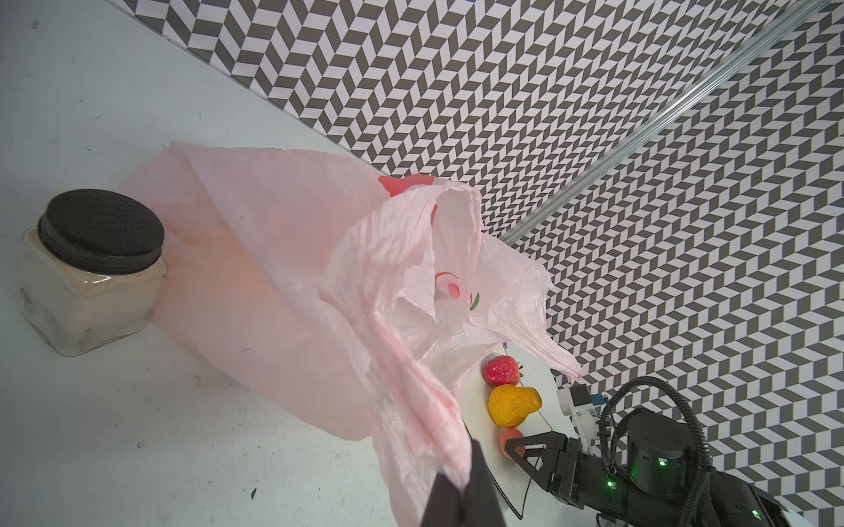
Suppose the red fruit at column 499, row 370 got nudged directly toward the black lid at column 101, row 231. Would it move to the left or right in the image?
left
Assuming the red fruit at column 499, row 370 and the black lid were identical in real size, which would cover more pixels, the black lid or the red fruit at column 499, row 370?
the black lid
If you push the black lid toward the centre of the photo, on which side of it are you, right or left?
left
